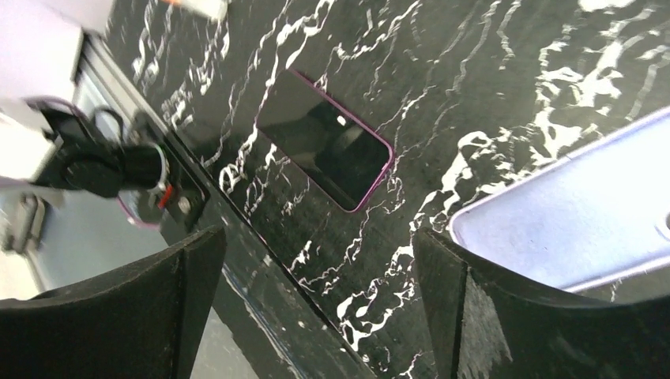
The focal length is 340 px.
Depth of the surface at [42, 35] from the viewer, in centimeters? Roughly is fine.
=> 53 centimeters
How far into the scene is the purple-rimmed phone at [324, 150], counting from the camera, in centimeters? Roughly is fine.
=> 32 centimeters
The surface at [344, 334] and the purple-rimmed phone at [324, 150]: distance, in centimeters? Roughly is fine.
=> 17 centimeters
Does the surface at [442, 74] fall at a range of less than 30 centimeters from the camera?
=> Yes
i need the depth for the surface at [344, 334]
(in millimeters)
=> 317 millimeters
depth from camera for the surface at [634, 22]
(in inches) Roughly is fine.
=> 8 inches
